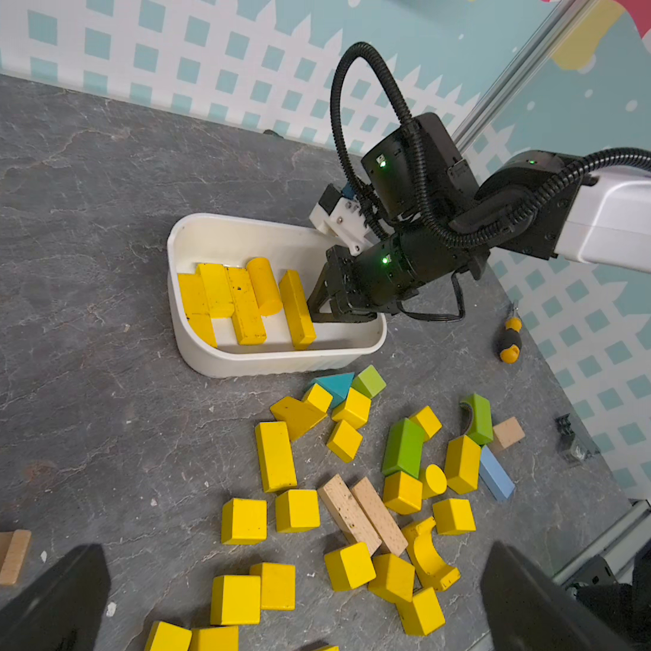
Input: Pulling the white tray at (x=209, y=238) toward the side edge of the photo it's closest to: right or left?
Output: Left.
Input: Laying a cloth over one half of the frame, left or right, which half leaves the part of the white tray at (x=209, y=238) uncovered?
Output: Right.
